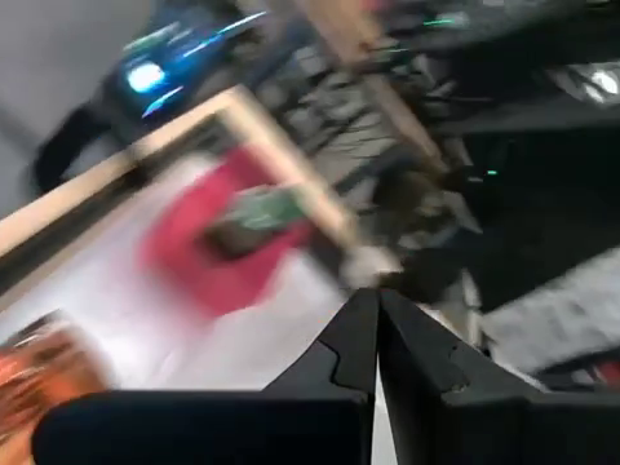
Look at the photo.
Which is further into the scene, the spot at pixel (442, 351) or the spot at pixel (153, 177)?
The spot at pixel (153, 177)
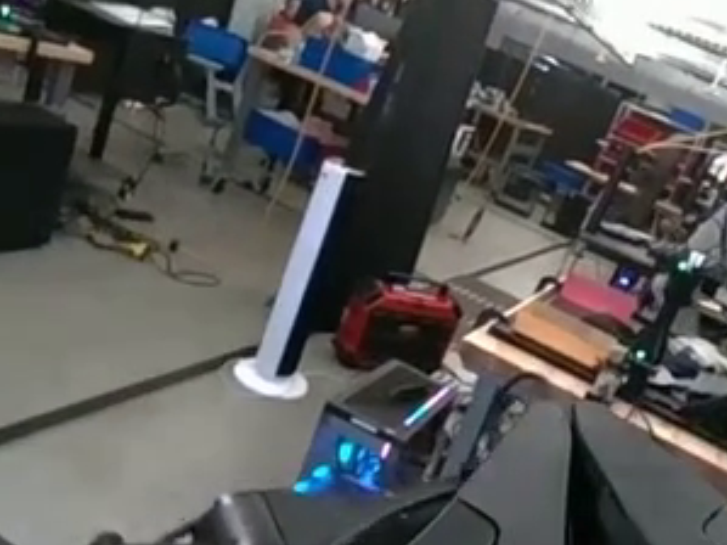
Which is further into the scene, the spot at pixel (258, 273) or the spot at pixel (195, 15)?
The spot at pixel (195, 15)
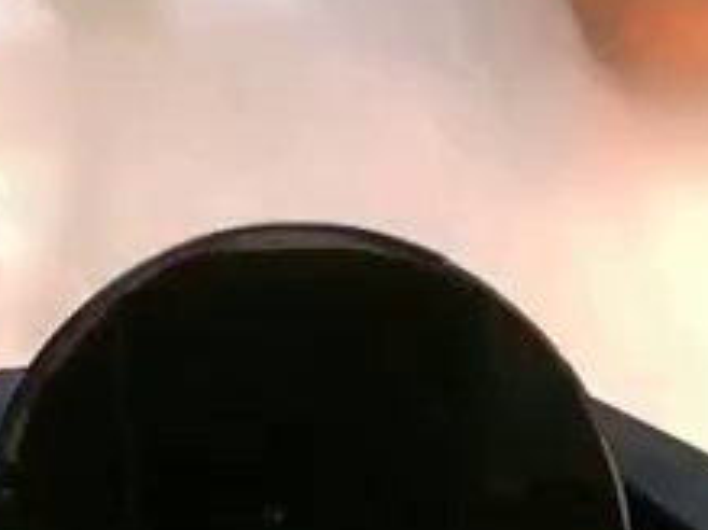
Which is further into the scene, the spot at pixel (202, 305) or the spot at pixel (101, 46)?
The spot at pixel (101, 46)
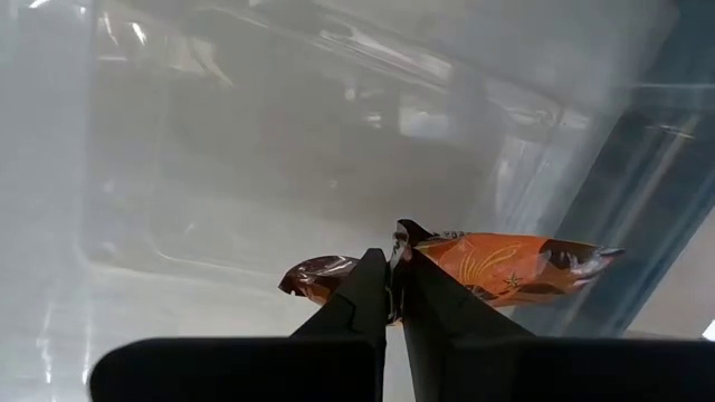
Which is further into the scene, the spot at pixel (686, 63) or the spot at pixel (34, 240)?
The spot at pixel (686, 63)
